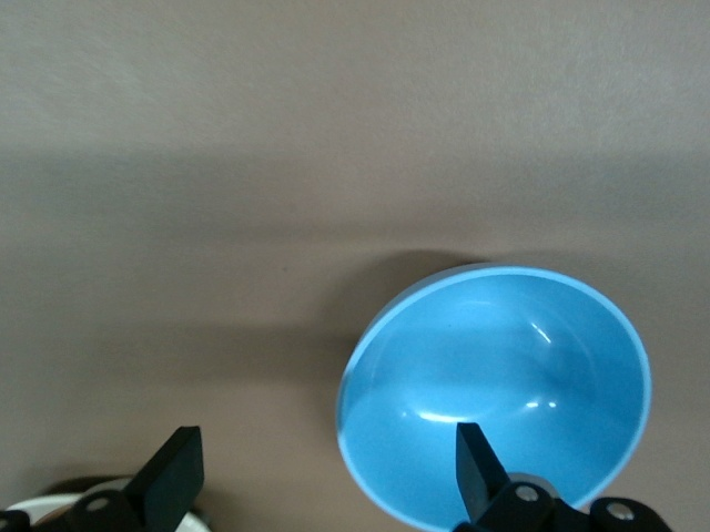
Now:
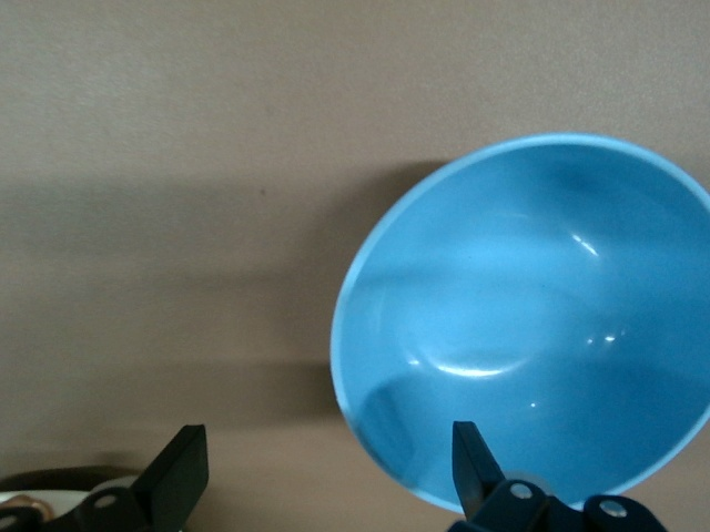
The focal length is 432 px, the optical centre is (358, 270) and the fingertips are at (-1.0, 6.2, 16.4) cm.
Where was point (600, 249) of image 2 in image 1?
[550, 333]
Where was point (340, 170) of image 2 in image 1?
[351, 253]
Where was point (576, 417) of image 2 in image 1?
[529, 452]
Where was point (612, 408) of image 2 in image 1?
[556, 450]
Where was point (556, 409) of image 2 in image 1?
[511, 450]
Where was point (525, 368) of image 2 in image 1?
[489, 417]
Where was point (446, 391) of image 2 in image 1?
[426, 435]
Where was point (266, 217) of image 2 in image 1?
[287, 288]
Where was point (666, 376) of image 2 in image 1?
[597, 428]
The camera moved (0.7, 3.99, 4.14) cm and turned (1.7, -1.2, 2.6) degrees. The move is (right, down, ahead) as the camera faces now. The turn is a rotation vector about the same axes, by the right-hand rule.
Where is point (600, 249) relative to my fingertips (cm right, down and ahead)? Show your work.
In image 1: (550, 333)
Lens distortion: small
With the camera's turn undone = (550, 333) rotated by (-1.7, 1.2, -2.6) degrees = (565, 338)
Shift in y = 338 - 249 = 89 px
Pixels from centre = 338 - 270 = 68 px
Depth = (focal length × move down - pixels from centre × move ahead) / shift = (432 × 3.99 - 68 × 4.14) / 89 = (1723.68 - 281.52) / 89 = 1442.16 / 89 = 16.2 cm
Right of the camera = (x - centre x) × depth / focal length = (600 - 358) × 16.2 / 432 = 9.1 cm
Down from the camera = (y - centre y) × depth / focal length = (249 - 270) × 16.2 / 432 = -0.8 cm
Offset = (right, down, depth) - fingertips = (9.1, -0.8, 16.2) - (-1.0, 6.2, 16.4) = (10.1, -7.0, -0.2) cm
If I closed now, would that point be between the fingertips? no
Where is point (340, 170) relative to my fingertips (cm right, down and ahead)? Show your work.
In image 1: (351, 253)
Lens distortion: small
With the camera's turn undone = (351, 253) rotated by (-1.7, 1.2, -2.6) degrees = (360, 266)
Shift in y = 266 - 170 = 96 px
Pixels from centre = 266 - 270 = -4 px
Depth = (focal length × move down - pixels from centre × move ahead) / shift = (432 × 3.99 - (-4) × 4.14) / 96 = (1723.68 - (-16.56)) / 96 = 1740.24 / 96 = 18.1 cm
Right of the camera = (x - centre x) × depth / focal length = (340 - 358) × 18.1 / 432 = -0.8 cm
Down from the camera = (y - centre y) × depth / focal length = (170 - 270) × 18.1 / 432 = -4.2 cm
Offset = (right, down, depth) - fingertips = (-0.8, -4.2, 18.1) - (-1.0, 6.2, 16.4) = (0.2, -10.4, 1.7) cm
If I closed now, would that point be between the fingertips? no
